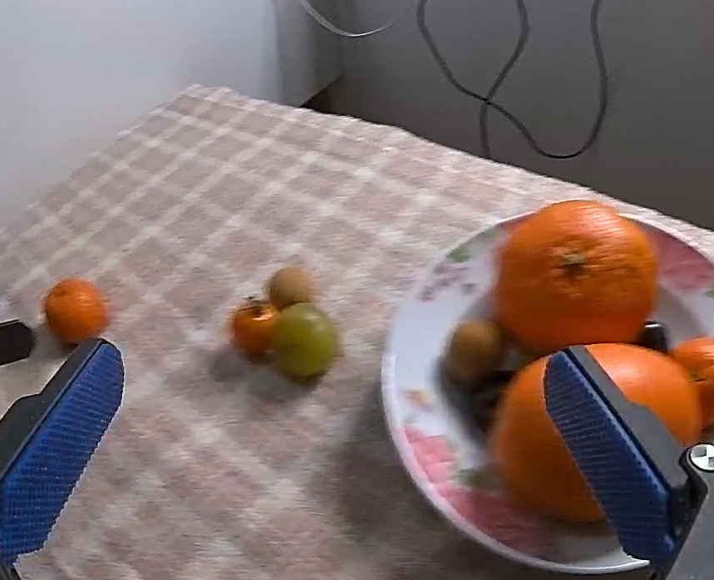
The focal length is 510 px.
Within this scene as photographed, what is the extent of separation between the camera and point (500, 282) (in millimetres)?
214

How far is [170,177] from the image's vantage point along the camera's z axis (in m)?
0.378

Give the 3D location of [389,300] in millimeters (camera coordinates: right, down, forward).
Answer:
(17, 6, 276)

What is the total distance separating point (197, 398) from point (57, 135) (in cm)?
32.4

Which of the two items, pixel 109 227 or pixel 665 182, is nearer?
pixel 109 227

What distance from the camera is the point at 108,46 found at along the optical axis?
0.411 m

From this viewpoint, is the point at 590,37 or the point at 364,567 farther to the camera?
the point at 590,37

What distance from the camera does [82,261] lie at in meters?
0.324

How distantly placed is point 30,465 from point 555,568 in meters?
0.156

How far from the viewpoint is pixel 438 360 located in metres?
0.224

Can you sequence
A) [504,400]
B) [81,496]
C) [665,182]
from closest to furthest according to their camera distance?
[504,400] → [81,496] → [665,182]

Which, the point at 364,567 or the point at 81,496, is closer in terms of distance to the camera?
the point at 364,567

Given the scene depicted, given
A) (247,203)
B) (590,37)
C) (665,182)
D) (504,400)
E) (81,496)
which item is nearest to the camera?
(504,400)

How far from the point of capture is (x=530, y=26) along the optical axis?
486mm

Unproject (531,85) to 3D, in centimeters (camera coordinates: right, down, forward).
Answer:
(20.9, -23.3, 54.3)

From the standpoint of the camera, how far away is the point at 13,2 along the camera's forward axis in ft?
1.024

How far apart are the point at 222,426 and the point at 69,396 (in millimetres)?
156

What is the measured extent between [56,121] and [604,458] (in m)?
0.491

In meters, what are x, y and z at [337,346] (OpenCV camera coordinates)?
(-0.009, 0.027, 0.244)

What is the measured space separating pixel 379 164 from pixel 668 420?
26.4 centimetres

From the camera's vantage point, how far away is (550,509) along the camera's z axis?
158 mm

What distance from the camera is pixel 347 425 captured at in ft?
0.759

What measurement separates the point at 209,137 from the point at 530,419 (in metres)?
0.351
